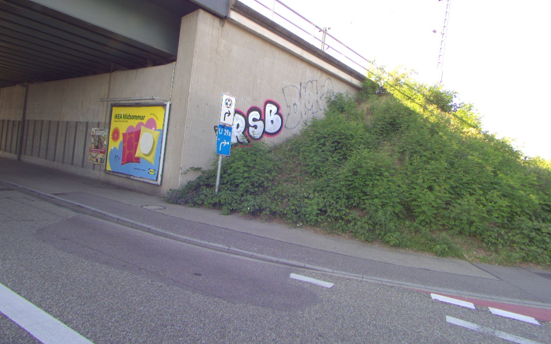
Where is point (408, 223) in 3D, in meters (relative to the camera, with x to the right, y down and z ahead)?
(3.35, 1.25, 8.25)

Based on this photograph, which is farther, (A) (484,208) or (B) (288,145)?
(B) (288,145)

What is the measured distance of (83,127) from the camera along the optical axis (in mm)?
14629

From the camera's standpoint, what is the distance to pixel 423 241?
785cm

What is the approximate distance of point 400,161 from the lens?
11120 millimetres

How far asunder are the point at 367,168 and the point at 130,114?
349 inches

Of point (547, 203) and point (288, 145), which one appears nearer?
point (547, 203)

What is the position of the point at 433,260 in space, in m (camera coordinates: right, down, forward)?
(3.43, 1.85, 7.14)

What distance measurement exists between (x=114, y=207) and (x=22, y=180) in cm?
590

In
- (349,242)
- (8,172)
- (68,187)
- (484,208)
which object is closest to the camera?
(349,242)

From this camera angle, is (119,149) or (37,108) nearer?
(119,149)

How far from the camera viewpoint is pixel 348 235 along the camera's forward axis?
803 centimetres

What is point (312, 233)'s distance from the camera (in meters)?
8.05

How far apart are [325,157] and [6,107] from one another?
22.5 metres

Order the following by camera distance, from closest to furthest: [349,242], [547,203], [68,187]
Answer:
[349,242] → [547,203] → [68,187]

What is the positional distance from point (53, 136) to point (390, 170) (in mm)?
16515

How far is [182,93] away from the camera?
10.6 m

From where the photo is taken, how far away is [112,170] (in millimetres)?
12684

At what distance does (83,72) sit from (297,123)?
1108 centimetres

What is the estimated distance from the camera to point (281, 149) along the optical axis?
501 inches

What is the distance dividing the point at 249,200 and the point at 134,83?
275 inches

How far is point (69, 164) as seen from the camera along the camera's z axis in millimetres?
15257

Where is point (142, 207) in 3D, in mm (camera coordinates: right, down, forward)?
(-3627, 937, 8734)
